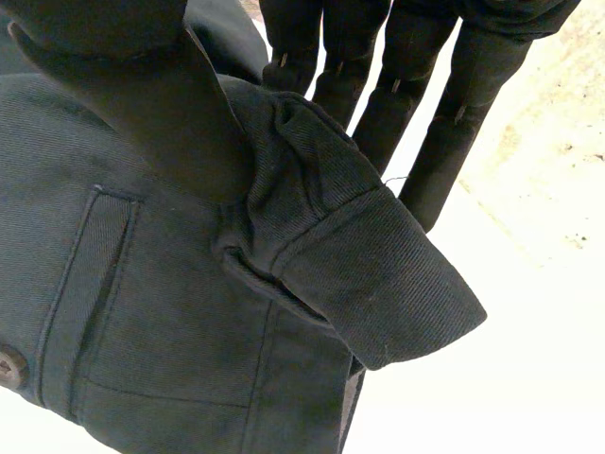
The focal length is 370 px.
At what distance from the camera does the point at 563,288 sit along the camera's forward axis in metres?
0.558

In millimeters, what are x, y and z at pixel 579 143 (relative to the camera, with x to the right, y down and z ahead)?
(399, -115, 526)

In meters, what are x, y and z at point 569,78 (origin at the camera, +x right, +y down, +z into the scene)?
(0.386, -0.208, 0.526)

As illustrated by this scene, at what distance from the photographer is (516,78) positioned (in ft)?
1.891

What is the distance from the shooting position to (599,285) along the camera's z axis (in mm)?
527

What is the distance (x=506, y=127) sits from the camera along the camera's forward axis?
23.43 inches

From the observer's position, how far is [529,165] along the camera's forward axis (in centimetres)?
57.5

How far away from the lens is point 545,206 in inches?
22.28

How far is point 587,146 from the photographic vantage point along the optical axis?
519 millimetres

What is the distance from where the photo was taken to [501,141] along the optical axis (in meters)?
0.603

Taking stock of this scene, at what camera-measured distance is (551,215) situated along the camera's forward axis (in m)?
0.561

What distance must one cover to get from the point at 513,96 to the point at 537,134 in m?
0.071

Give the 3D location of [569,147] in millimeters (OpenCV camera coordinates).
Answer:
(393, -112, 535)
